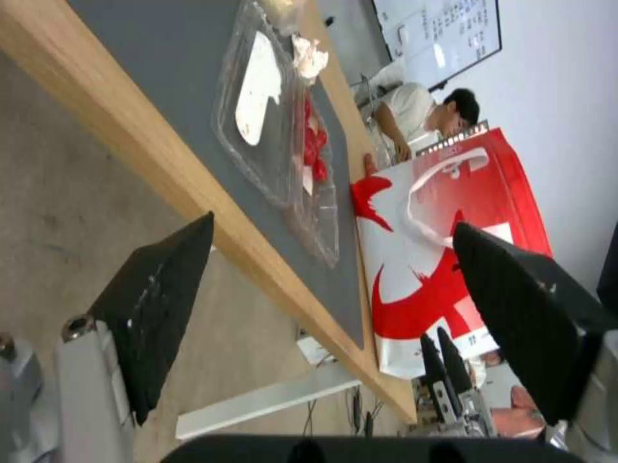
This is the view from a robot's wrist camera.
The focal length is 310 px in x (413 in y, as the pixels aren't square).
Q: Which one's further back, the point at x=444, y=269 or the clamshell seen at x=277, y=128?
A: the point at x=444, y=269
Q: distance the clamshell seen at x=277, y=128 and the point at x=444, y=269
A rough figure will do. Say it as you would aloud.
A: thirty centimetres
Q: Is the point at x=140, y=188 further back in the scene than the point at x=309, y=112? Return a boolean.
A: true
